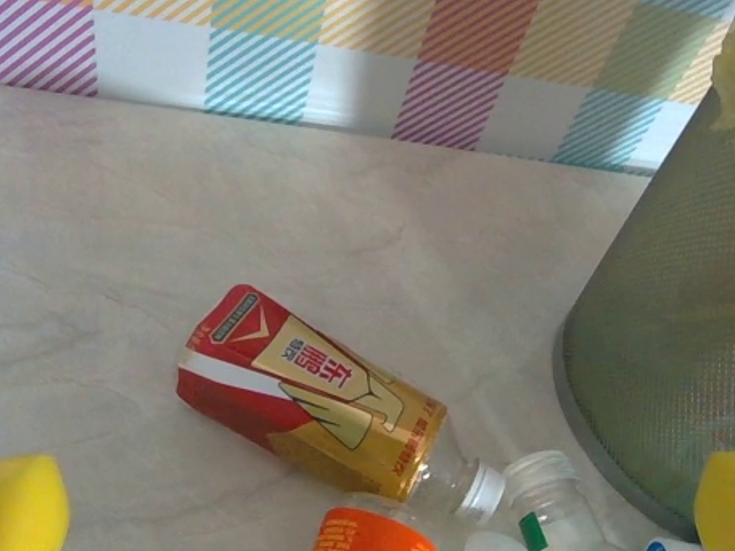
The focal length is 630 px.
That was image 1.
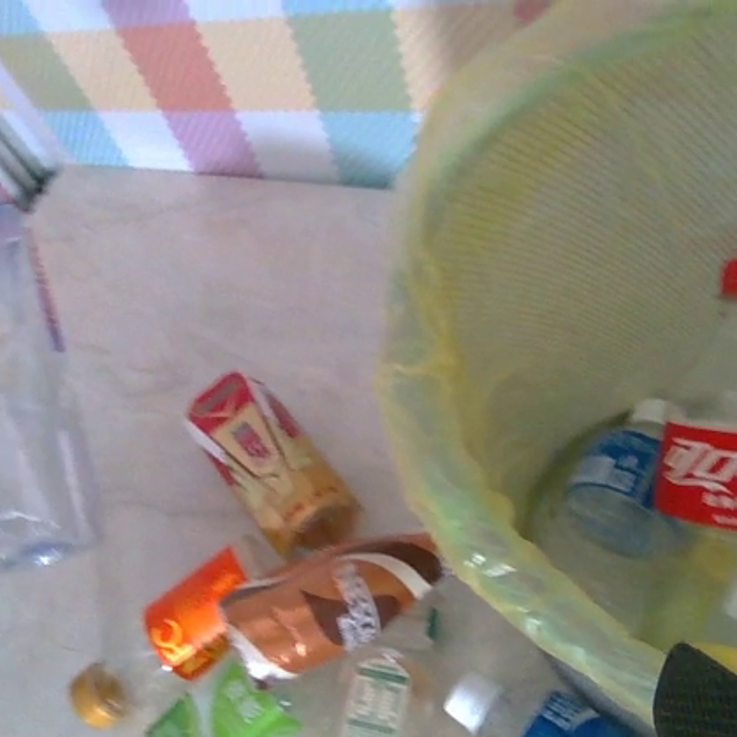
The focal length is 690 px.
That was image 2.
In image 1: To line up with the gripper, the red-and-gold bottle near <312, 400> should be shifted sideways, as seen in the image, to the right.
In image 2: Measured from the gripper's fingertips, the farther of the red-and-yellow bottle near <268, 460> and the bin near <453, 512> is the red-and-yellow bottle.
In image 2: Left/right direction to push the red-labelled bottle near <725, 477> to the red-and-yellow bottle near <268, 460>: left.
